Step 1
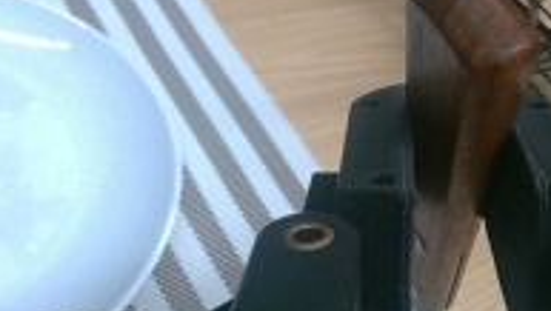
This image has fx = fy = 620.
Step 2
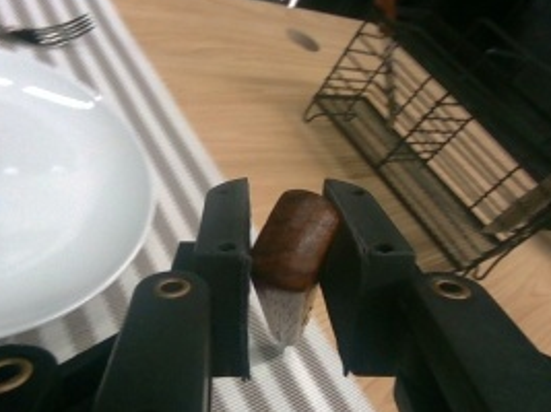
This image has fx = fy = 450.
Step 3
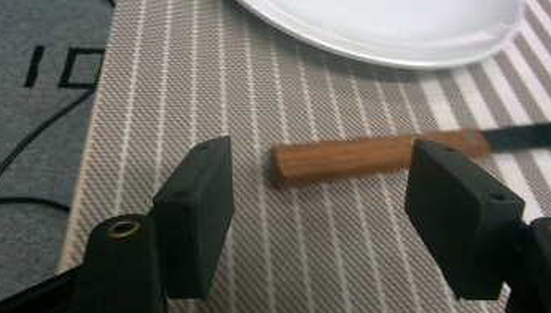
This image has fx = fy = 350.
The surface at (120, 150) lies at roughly 134 mm from the camera.
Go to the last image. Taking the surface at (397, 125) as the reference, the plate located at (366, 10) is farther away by 39 mm.
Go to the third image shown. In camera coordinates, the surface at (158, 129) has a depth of 141 mm.
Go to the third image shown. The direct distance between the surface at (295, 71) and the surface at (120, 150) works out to 86 mm.
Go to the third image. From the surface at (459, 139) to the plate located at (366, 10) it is 96 mm.
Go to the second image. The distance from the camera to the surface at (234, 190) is 102 mm.
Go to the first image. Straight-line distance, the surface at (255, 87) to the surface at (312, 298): 272 mm.
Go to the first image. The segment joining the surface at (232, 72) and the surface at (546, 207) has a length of 271 mm.
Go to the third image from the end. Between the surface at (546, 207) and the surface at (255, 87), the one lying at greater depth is the surface at (255, 87).
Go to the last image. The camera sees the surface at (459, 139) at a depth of 149 mm.
